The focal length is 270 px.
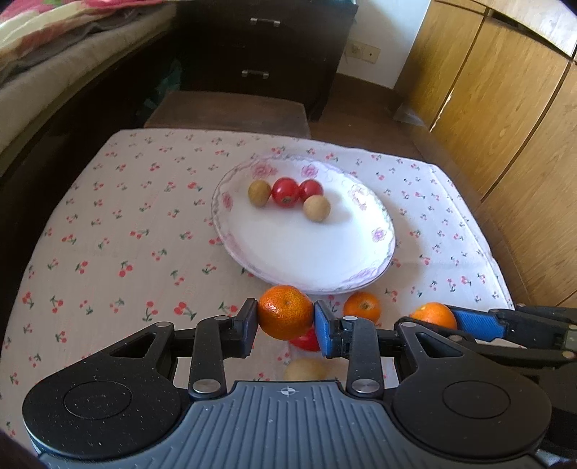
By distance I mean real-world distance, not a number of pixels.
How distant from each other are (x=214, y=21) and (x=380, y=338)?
950mm

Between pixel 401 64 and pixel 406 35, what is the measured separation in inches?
6.83

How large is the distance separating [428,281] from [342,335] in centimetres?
22.5

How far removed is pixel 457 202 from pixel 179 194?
42.8 centimetres

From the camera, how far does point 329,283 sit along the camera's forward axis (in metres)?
0.241

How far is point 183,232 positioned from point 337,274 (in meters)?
0.156

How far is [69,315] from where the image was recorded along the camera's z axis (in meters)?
0.170

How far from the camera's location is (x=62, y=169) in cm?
27.2

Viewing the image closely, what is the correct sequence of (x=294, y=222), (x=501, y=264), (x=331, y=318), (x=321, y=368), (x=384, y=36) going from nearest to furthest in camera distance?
(x=331, y=318) < (x=321, y=368) < (x=294, y=222) < (x=501, y=264) < (x=384, y=36)

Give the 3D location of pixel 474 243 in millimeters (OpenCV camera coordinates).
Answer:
(282, -2, 338)

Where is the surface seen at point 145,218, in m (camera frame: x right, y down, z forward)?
(-0.149, -0.028, 0.254)

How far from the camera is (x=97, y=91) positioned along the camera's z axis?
318 mm

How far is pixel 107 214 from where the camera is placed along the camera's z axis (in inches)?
9.58

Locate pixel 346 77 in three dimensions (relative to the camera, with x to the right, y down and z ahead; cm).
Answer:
(29.7, -83.9, 115.3)

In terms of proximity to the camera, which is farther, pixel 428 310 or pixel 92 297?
pixel 92 297

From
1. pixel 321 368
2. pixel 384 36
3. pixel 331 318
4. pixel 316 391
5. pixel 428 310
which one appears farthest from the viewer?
pixel 384 36

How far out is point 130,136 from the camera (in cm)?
34.0

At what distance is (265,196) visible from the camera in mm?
279

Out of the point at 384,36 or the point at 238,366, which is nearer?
the point at 238,366

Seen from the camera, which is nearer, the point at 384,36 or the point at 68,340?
the point at 68,340

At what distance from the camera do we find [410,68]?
1.039 meters

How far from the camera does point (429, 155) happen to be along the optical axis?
38.92 inches

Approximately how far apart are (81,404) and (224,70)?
0.980 metres
